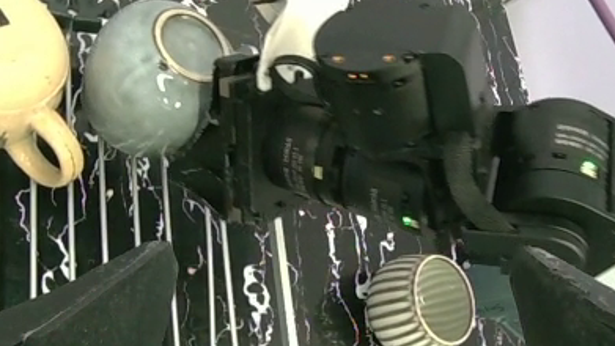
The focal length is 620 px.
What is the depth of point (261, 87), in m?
0.334
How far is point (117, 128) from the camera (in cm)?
38.1
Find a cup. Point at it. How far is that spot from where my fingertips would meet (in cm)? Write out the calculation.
Where the fingertips would meet: at (343, 264), depth ~ 14.9 cm
Cup: at (420, 301), depth ~ 58.6 cm
Forward = object depth - fingertip depth = 58.6 - 14.9 = 43.7 cm
Right of the fingertips ~ 6.8 cm
Down from the fingertips ~ 9.1 cm
Total distance = sqrt(forward**2 + right**2 + down**2) = sqrt(43.7**2 + 6.8**2 + 9.1**2) = 45.2 cm
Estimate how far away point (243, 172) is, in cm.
35.6
